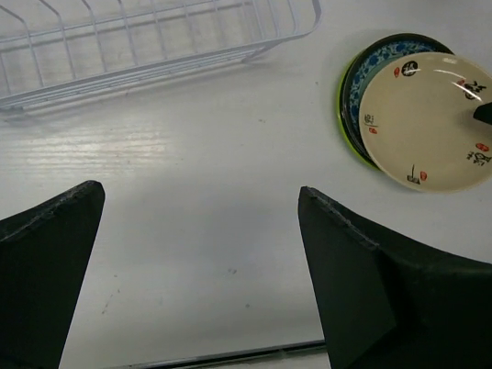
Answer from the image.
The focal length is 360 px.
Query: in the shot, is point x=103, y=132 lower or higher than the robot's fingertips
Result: higher
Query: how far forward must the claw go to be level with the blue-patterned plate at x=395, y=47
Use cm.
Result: 25.7cm
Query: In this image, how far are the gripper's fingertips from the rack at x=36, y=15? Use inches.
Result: 12.2in
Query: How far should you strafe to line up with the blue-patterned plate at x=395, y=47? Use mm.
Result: right: 203mm
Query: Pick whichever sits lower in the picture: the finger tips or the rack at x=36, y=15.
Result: the finger tips
